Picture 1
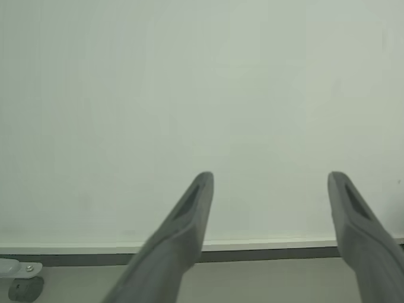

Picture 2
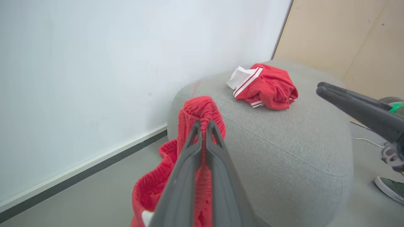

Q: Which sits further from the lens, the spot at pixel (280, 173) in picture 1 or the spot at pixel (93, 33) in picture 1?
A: The more distant is the spot at pixel (280, 173) in picture 1.
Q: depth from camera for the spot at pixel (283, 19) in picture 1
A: Somewhere near 528 mm.
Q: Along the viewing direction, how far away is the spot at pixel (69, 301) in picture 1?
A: Roughly 680 mm from the viewpoint.
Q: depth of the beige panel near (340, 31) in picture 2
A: Depth: 1014 mm.
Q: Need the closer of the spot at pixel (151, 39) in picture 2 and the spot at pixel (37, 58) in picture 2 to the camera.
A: The spot at pixel (37, 58) in picture 2 is nearer.
